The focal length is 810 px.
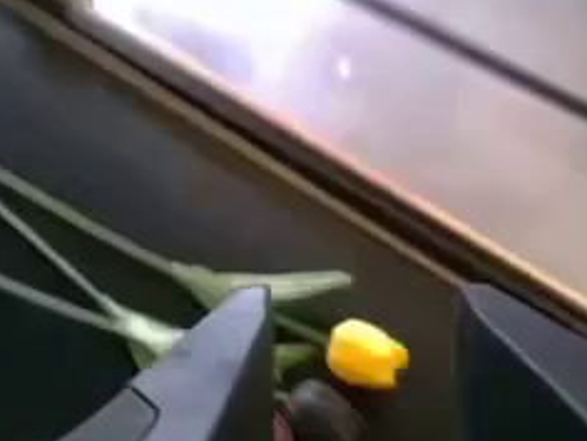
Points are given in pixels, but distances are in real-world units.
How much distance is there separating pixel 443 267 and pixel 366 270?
0.054 meters

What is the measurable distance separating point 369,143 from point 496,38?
577mm

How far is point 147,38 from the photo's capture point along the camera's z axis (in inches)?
27.03

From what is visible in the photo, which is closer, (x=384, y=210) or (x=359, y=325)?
(x=359, y=325)

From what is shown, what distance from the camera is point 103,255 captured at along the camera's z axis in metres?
0.553

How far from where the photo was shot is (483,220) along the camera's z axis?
1744 mm

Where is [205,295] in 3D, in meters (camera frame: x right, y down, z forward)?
(-0.057, 0.048, 0.531)

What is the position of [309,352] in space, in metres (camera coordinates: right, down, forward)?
(0.010, 0.081, 0.505)

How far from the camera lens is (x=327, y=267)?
0.557 meters

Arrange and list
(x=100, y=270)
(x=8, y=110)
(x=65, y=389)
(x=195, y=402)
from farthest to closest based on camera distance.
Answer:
(x=8, y=110) → (x=100, y=270) → (x=65, y=389) → (x=195, y=402)

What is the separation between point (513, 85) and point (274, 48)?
0.628 meters

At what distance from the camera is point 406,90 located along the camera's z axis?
2024mm

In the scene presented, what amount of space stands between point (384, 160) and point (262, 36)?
1.784 feet

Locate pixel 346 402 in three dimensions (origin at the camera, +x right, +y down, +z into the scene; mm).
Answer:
(30, 102, 462)

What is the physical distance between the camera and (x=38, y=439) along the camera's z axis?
0.465 meters

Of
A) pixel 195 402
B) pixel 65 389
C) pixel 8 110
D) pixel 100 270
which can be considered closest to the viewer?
pixel 195 402

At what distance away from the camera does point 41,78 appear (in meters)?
0.671

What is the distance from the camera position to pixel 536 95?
6.698 feet

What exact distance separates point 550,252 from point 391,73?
25.53 inches

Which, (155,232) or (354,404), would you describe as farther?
(155,232)

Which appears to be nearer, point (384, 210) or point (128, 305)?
point (128, 305)

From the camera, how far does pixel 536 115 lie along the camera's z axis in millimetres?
1988

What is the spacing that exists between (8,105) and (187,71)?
0.145 metres
